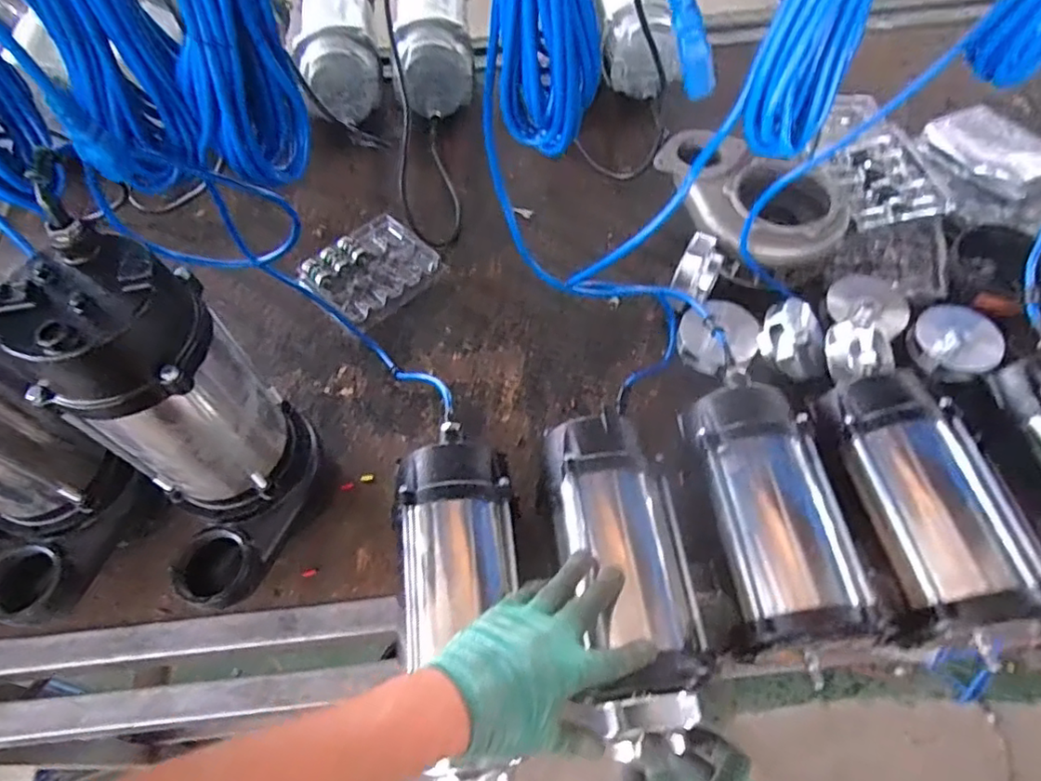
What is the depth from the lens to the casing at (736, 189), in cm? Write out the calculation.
Edges: (655, 163), (845, 237)
True span parallel to the image plane ~ 26.9 cm
Span in the image = sqrt((845 - 655)**2 + (237 - 163)**2) = 204 px
Focal length ~ 610 px
Depth = focal length * true span / span in the image = 610 * 26.9 / 204 = 80.4 cm
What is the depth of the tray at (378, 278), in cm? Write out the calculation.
Edges: (326, 301), (420, 238)
True span parallel to the image plane ~ 15.6 cm
Span in the image = sqrt((420 - 326)**2 + (301 - 238)**2) = 113 px
Depth = focal length * true span / span in the image = 610 * 15.6 / 113 = 84.2 cm
